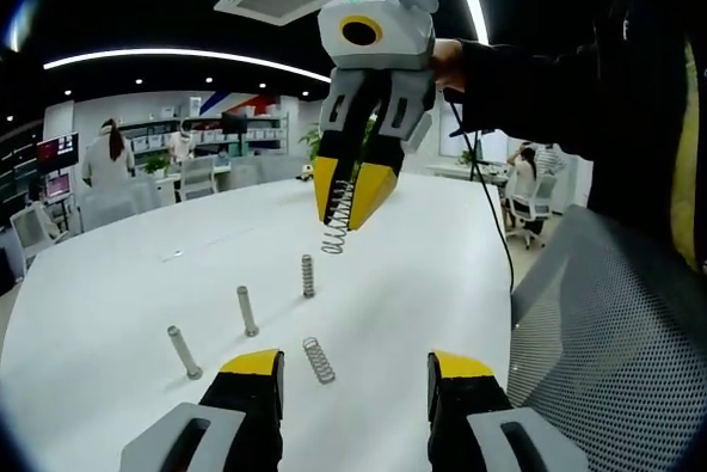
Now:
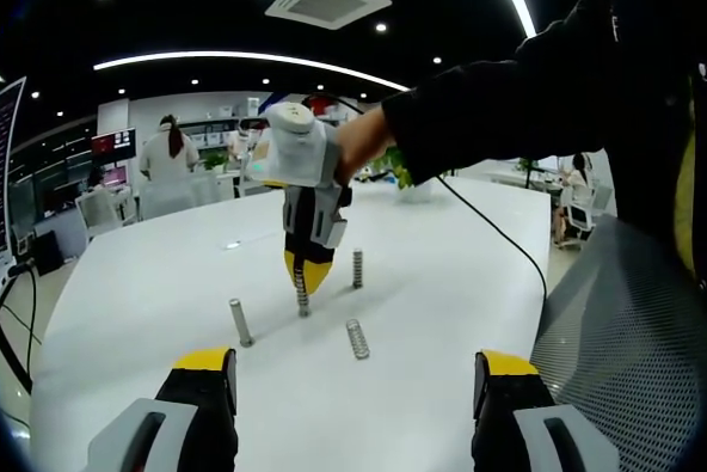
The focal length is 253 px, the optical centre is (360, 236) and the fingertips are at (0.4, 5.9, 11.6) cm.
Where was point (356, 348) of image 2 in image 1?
[318, 370]
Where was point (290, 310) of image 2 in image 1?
[237, 329]
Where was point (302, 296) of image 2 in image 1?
[247, 312]
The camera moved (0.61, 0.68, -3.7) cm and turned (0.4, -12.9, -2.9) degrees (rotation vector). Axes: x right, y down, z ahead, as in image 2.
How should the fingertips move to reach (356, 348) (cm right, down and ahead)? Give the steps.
In image 1: (318, 370)
Lens distortion: too large to triangulate
Estimated depth ≈ 24.7 cm
Right of the camera ≈ -0.5 cm
Down from the camera ≈ 11.7 cm
From the fingertips = (right, down, depth) − fingertips = (-0.5, 11.7, 24.7) − (0.4, 5.9, 11.6) = (-0.9, 5.8, 13.1) cm
Between the fingers? no
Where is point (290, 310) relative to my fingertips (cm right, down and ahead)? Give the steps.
In image 1: (237, 329)
Lens distortion: too large to triangulate
Estimated depth ≈ 31.6 cm
Right of the camera ≈ -9.3 cm
Down from the camera ≈ 9.7 cm
From the fingertips = (right, down, depth) − fingertips = (-9.3, 9.7, 31.6) − (0.4, 5.9, 11.6) = (-9.7, 3.8, 20.0) cm
Between the fingers? no
